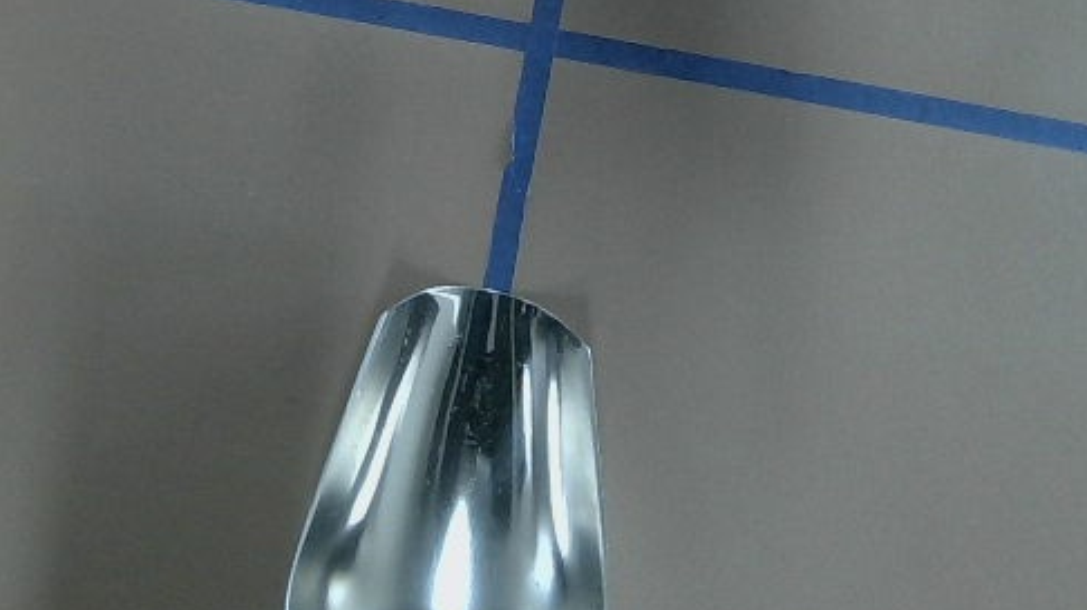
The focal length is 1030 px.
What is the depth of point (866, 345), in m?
0.356
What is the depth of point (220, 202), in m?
0.354
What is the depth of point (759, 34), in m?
0.361
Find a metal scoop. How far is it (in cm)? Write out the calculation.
Position in the image: (446, 579)
Edges: (309, 516), (600, 516)
Size in pixels = 600 - 309 = 291 px
Real size ≈ 9.2 cm
Distance from the camera = focal length * real size / size in pixels = 1030 * 9.2 / 291 = 32.6 cm
